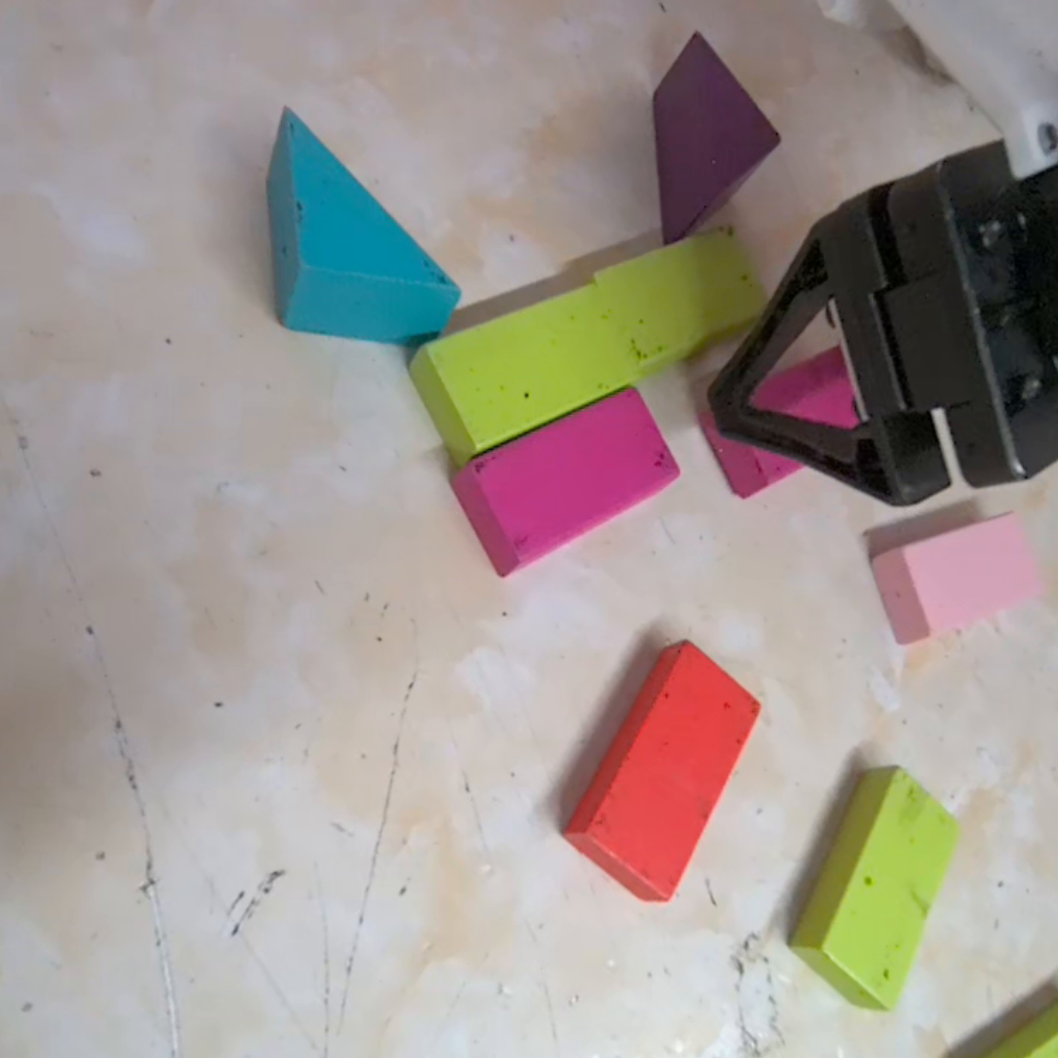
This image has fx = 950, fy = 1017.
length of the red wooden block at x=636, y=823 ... 2.4 in
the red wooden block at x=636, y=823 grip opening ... 1.3 in
